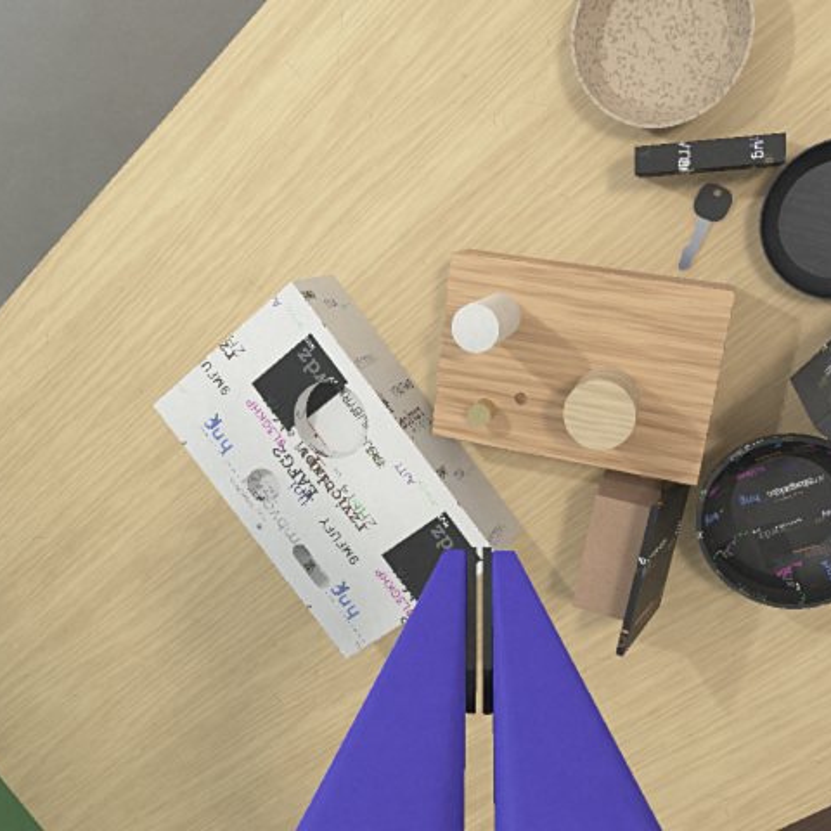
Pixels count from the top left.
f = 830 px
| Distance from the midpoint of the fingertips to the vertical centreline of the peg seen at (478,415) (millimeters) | 117 |
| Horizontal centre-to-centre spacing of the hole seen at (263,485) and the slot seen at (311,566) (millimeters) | 63 |
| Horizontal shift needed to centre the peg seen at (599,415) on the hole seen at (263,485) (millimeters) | 234 |
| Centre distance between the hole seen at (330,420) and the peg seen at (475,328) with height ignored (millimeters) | 126 |
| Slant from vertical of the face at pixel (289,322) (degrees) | 90 |
